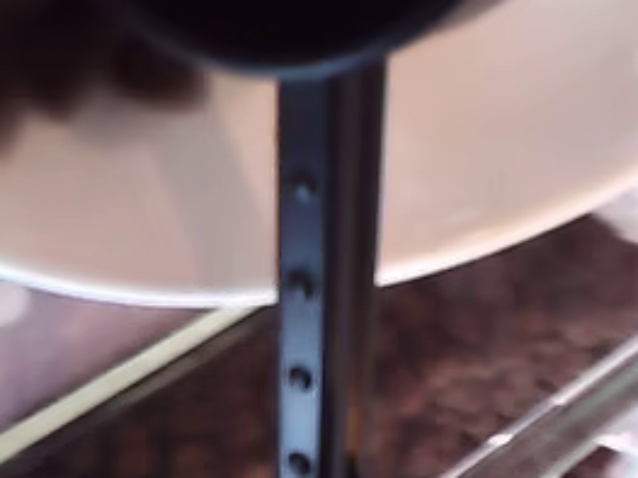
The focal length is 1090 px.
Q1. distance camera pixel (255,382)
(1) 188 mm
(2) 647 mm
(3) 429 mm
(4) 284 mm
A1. (1) 188 mm

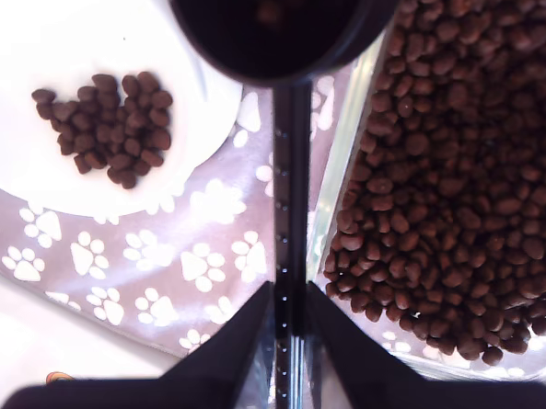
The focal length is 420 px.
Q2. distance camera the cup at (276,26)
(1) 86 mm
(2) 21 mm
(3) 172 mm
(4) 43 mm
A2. (1) 86 mm

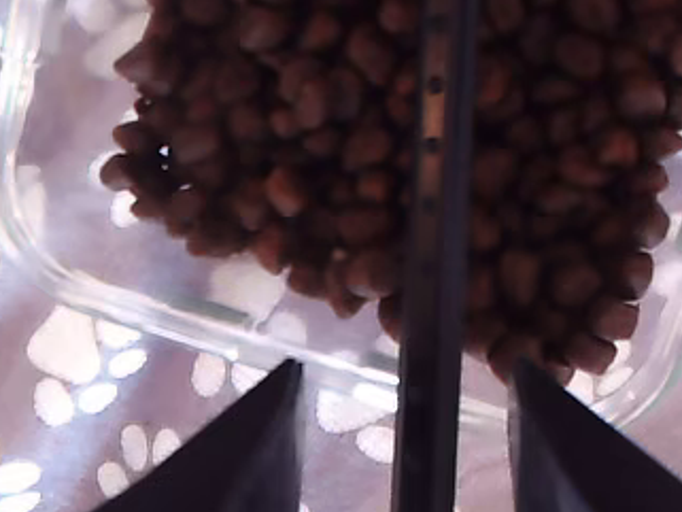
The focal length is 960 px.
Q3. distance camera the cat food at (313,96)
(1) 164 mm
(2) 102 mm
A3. (1) 164 mm

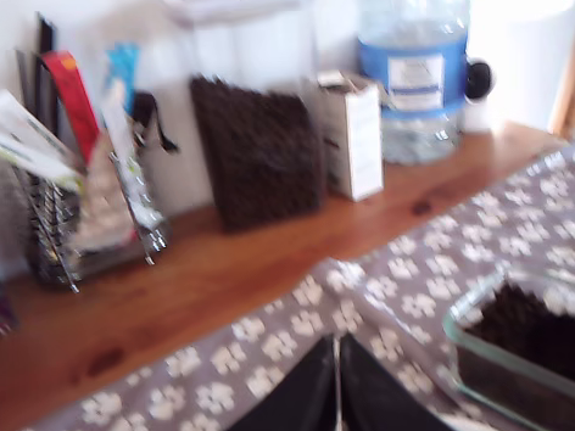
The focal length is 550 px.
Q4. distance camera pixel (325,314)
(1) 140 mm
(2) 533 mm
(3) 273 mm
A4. (2) 533 mm

